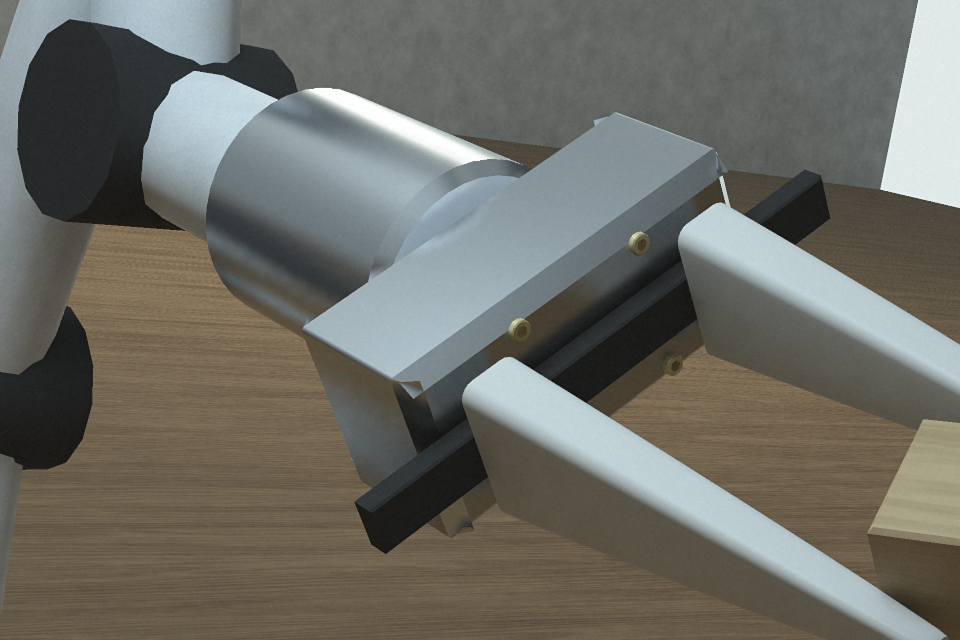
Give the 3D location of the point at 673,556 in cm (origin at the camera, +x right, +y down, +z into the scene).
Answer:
(3.6, 4.4, 40.9)

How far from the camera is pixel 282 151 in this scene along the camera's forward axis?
0.512m

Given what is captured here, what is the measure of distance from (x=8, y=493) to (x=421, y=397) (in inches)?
10.64

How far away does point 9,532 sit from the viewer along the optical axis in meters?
0.679

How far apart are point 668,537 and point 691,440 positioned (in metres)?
1.392

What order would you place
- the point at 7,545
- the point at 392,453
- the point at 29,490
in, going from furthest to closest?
the point at 29,490, the point at 7,545, the point at 392,453

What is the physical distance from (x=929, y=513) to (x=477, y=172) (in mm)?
152

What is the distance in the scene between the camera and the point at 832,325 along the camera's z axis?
0.432 m

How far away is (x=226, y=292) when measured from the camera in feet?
7.042

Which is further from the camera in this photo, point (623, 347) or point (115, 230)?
point (115, 230)

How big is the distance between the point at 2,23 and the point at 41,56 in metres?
4.085

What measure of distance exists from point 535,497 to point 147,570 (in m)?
0.737

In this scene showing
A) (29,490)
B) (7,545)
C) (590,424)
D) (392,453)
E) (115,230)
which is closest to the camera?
(590,424)

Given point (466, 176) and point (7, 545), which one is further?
point (7, 545)

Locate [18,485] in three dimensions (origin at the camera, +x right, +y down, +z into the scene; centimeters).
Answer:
(-14.3, 5.1, 67.9)

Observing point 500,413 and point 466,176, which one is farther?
point 466,176

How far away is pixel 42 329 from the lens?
25.77 inches

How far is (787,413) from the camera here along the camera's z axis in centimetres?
201.0

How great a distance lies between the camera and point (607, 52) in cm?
550.1

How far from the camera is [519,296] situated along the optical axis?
450 mm

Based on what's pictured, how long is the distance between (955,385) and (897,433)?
1625 mm

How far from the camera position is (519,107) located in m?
5.377

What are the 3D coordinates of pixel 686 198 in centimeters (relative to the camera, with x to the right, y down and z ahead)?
(4.4, -2.6, 46.7)
